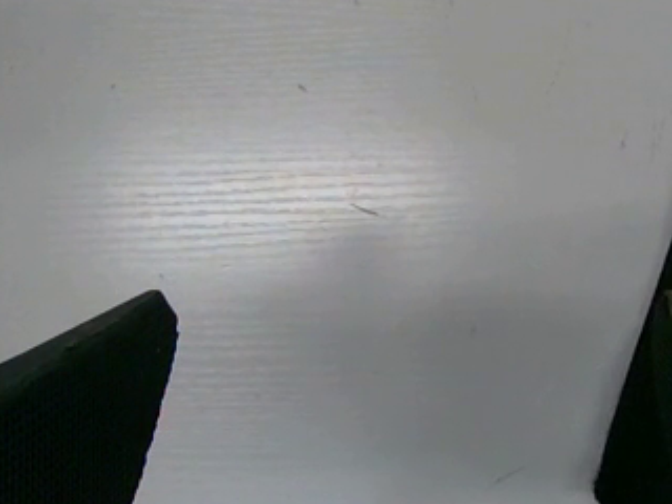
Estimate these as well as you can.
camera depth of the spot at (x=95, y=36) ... 13.7 inches.
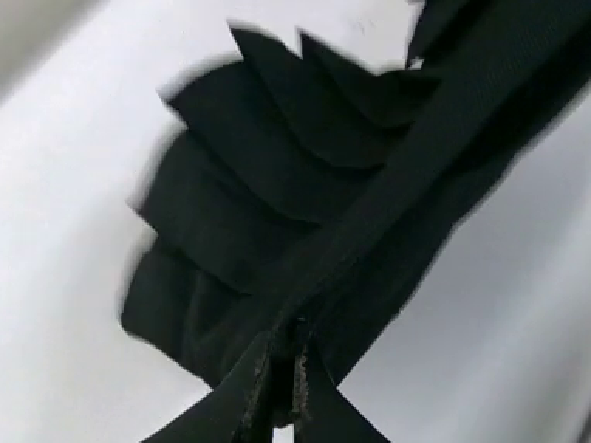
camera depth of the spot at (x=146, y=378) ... 21.7 inches.
